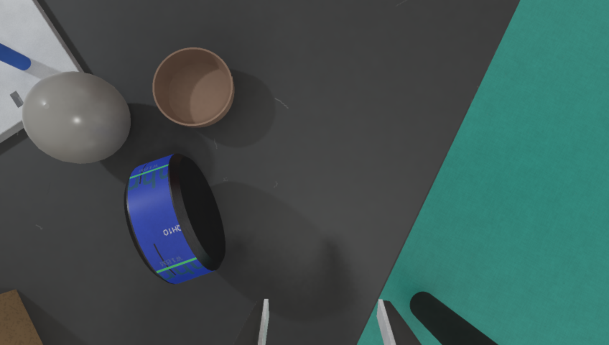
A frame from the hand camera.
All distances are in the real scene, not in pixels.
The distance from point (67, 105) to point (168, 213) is 10.4 cm.
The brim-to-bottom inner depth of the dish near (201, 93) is 1.9 cm.
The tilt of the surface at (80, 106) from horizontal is 36 deg.
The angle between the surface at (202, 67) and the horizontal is 0 deg.
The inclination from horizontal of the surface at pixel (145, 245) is 17 deg.
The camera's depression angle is 86 deg.
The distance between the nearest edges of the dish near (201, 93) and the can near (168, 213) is 2.6 cm.
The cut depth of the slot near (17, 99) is 0.8 cm.
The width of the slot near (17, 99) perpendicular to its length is 0.6 cm.
